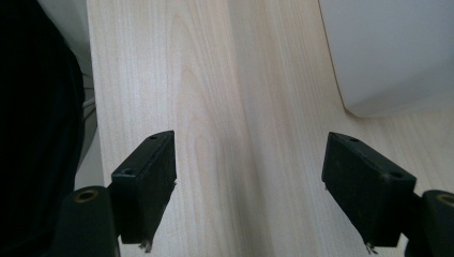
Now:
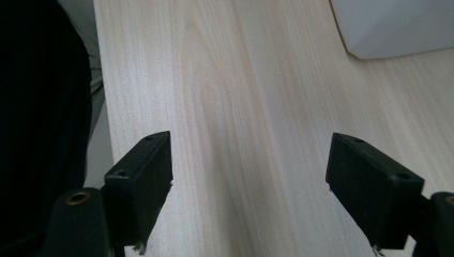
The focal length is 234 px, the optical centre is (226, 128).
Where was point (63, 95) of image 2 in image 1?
[54, 121]
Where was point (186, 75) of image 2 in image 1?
[178, 124]
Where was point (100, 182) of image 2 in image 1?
hidden
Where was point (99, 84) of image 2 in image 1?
[92, 105]
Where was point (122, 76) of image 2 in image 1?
[112, 122]
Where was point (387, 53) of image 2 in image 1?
[385, 115]
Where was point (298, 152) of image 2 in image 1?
[288, 210]
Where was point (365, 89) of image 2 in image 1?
hidden
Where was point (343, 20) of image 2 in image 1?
[342, 76]
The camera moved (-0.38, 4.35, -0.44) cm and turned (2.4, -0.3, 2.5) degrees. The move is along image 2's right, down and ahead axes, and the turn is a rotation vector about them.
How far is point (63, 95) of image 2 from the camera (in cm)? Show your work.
In image 1: (54, 121)
Lens distortion: small
Without the rotation = (54, 121) rotated by (-2.4, 0.3, -2.5) degrees = (56, 138)
Shift in y = 138 - 95 = 43 px
Pixels from centre = 138 - 128 = 10 px
Depth = (focal length * move down - pixels from centre * move ahead) / shift = (234 * 4.35 - 10 * (-0.44)) / 43 = (1017.9 - (-4.4)) / 43 = 1022.3 / 43 = 23.8 cm
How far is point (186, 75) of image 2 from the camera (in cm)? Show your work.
In image 1: (178, 124)
Lens distortion: small
Without the rotation = (178, 124) rotated by (-2.4, 0.3, -2.5) degrees = (179, 136)
Shift in y = 136 - 75 = 61 px
Pixels from centre = 136 - 128 = 8 px
Depth = (focal length * move down - pixels from centre * move ahead) / shift = (234 * 4.35 - 8 * (-0.44)) / 61 = (1017.9 - (-3.52)) / 61 = 1021.42 / 61 = 16.7 cm
